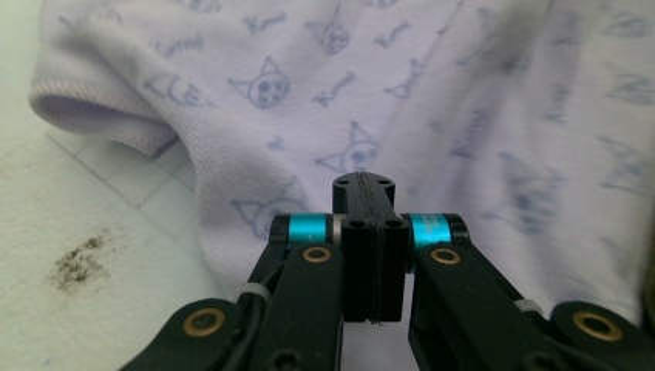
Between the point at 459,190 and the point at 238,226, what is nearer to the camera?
the point at 238,226

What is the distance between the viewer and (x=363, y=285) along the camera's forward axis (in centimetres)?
8.2

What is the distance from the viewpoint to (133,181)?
151mm

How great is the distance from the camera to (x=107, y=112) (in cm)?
14.7

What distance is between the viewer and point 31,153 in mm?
160

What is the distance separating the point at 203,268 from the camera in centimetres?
12.7

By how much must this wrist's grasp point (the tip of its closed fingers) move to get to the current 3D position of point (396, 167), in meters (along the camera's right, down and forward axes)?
(0.021, -0.016, 0.038)

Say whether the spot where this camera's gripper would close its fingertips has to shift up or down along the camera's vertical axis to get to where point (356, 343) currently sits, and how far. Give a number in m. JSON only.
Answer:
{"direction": "down", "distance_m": 0.048}

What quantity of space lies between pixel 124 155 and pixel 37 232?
0.046 m

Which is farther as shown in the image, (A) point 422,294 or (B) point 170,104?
(B) point 170,104

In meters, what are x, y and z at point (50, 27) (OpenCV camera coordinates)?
(-0.166, -0.095, 0.199)

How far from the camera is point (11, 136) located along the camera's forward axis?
16.5cm

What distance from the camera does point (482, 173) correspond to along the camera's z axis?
149 millimetres

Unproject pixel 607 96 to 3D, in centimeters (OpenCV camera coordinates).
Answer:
(14.4, -4.6, 17.1)

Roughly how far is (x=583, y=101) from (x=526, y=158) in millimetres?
53

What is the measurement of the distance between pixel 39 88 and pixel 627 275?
244 mm

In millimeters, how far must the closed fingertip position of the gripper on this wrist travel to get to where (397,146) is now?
55

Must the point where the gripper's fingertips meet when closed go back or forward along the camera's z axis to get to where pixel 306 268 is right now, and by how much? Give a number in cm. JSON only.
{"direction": "back", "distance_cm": 4.5}

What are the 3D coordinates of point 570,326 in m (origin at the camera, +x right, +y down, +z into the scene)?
(0.041, 0.024, 0.055)

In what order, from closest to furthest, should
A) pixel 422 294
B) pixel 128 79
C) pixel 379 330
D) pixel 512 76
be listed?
pixel 422 294 < pixel 379 330 < pixel 128 79 < pixel 512 76

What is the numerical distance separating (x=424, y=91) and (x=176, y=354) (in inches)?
6.22

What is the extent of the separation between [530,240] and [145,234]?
0.157 m

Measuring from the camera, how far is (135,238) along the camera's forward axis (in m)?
0.137

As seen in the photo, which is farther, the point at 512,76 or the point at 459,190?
the point at 512,76

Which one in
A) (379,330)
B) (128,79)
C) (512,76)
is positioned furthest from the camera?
(512,76)

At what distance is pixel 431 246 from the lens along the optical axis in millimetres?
76

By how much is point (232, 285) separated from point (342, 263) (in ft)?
0.156
